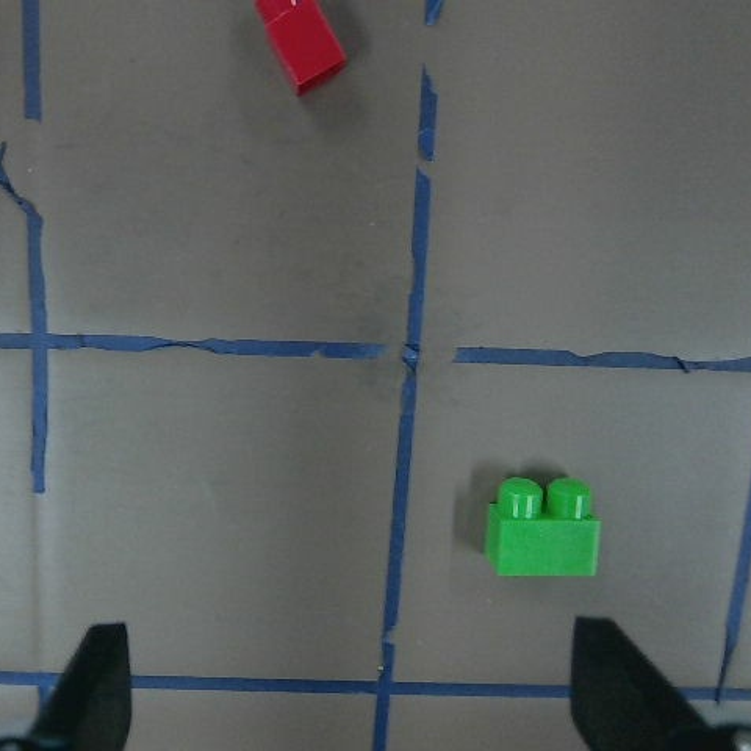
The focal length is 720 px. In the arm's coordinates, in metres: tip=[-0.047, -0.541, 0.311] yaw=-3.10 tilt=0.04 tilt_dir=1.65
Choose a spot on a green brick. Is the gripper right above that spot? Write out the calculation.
Green brick: at (551, 538)
Spot straight below the gripper: (312, 403)
Gap right in the image: about 0.150 m
Gap up in the image: about -0.085 m
Image right, in the arm's axes = (cos(yaw), sin(yaw)) = (cos(-3.10), sin(-3.10)) = (-0.999, -0.042)
Image up, in the arm's axes = (-sin(yaw), cos(yaw)) = (0.042, -0.999)
Move = gap right * image right + gap up * image up = 0.150 * (-0.999, -0.042) + (-0.085) * (0.042, -0.999) = (-0.153, 0.079) m
New position = tip + move = (-0.047, -0.541) + (-0.153, 0.079) = (-0.200, -0.462) m
Distance to move = sqrt((-0.153)^2 + 0.079^2) = 0.172 m
Lined up (within 0.02 m)? 0.172 >= 0.02, so no
